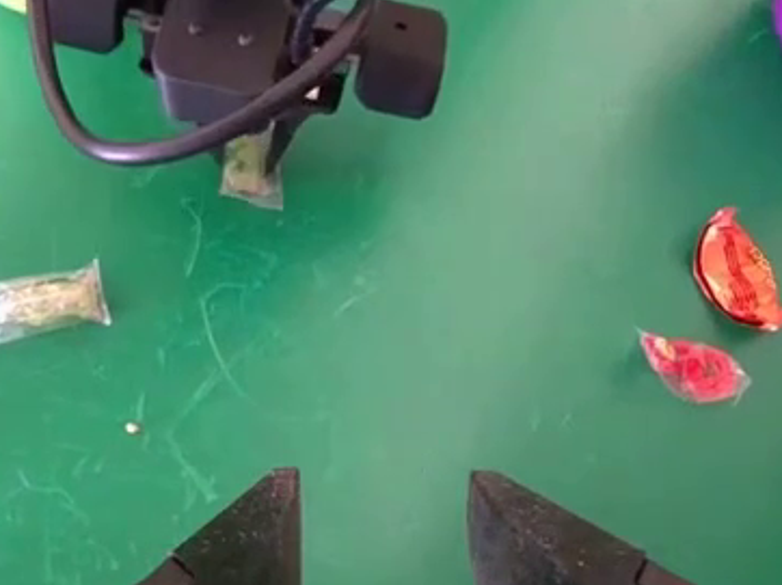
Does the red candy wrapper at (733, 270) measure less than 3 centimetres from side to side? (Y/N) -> N
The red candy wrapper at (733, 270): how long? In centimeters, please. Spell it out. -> Seven centimetres
